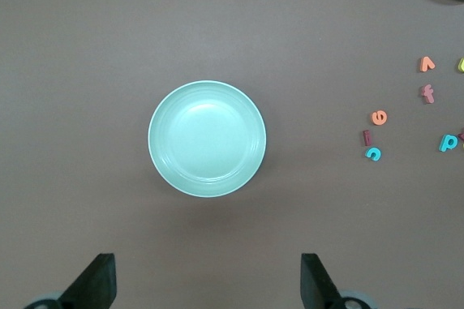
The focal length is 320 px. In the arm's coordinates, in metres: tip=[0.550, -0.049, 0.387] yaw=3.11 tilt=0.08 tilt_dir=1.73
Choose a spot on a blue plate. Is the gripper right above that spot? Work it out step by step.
Blue plate: at (207, 131)
Spot straight below the gripper: (219, 140)
Offset right in the picture ≈ -0.021 m
Offset up in the picture ≈ 0.015 m
Picture right, in the arm's axes = (cos(yaw), sin(yaw)) = (cos(3.11), sin(3.11)) = (-1.000, 0.032)
Picture up, in the arm's axes = (-sin(yaw), cos(yaw)) = (-0.032, -1.000)
Move = offset right * picture right + offset up * picture up = -0.021 * (-1.000, 0.032) + 0.015 * (-0.032, -1.000) = (0.021, -0.016) m
Target = tip + move = (0.550, -0.049) + (0.021, -0.016) = (0.571, -0.065) m
Length of the move = sqrt(0.021^2 + (-0.016)^2) = 0.026 m
Lined up (within 0.02 m)? 0.026 >= 0.02, so no
